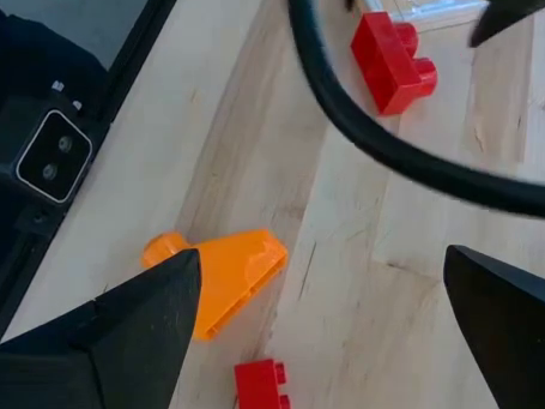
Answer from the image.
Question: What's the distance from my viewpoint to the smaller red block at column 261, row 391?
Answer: The smaller red block at column 261, row 391 has a depth from the camera of 0.182 m.

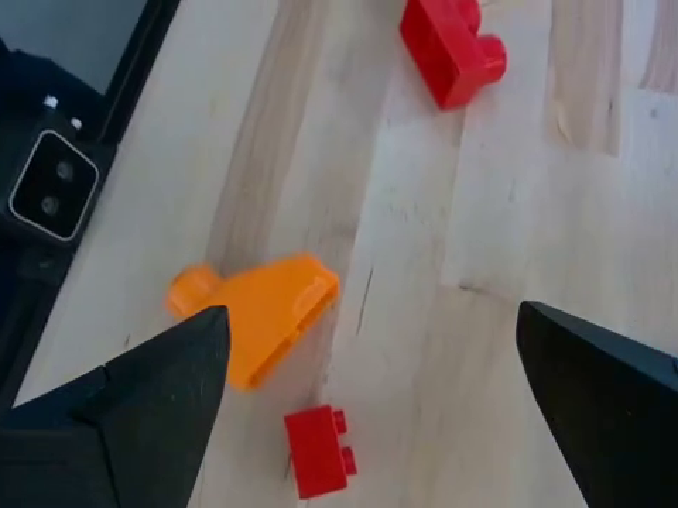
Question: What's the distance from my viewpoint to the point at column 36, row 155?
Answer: The point at column 36, row 155 has a depth from the camera of 0.202 m.

